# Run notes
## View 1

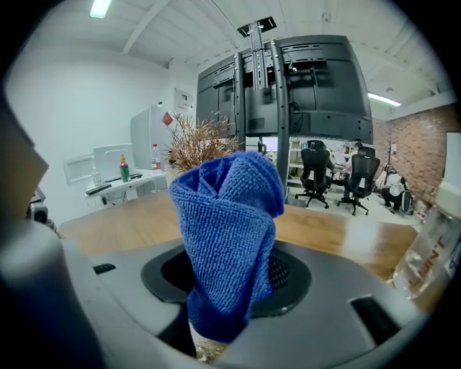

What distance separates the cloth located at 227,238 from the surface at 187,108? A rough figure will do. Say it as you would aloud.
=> two thousand four hundred forty-one millimetres
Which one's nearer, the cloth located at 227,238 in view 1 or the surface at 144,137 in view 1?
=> the cloth located at 227,238 in view 1
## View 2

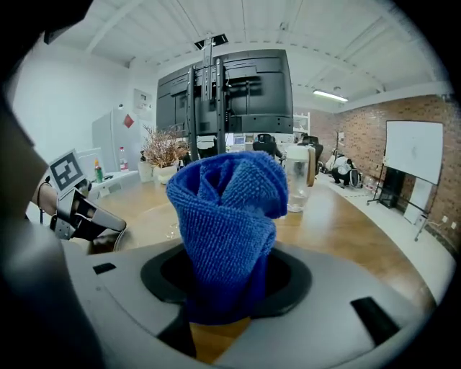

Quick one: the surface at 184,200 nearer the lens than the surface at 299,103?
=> yes
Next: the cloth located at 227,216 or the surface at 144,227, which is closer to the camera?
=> the cloth located at 227,216
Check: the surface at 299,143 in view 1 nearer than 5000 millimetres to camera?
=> yes
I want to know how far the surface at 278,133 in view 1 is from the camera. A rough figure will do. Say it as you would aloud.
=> four hundred eight millimetres
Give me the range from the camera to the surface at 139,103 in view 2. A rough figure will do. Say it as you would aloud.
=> one thousand three hundred ninety-one millimetres
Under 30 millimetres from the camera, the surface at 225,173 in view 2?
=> no
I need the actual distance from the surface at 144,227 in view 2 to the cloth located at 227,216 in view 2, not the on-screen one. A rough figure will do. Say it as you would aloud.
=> two hundred fifty-three millimetres
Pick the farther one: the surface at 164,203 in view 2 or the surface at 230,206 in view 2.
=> the surface at 164,203 in view 2
